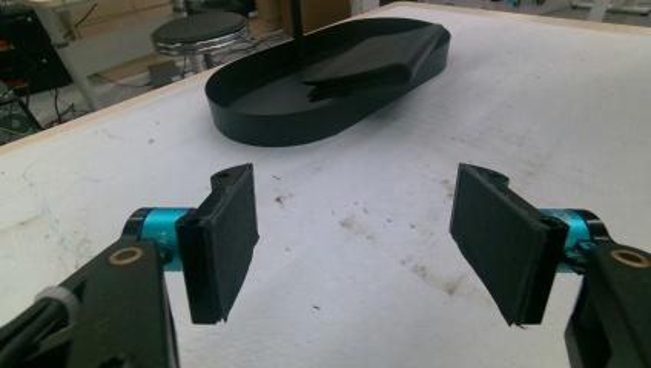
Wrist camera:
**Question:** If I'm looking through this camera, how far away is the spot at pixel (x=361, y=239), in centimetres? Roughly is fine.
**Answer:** 20

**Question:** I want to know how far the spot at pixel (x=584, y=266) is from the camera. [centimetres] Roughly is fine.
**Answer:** 7

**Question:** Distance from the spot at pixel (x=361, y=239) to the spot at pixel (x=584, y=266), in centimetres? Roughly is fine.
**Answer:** 13

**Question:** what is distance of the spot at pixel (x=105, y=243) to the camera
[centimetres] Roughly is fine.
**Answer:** 21

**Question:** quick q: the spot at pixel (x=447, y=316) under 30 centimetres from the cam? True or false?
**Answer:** True.

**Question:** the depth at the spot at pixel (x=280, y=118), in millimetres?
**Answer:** 260

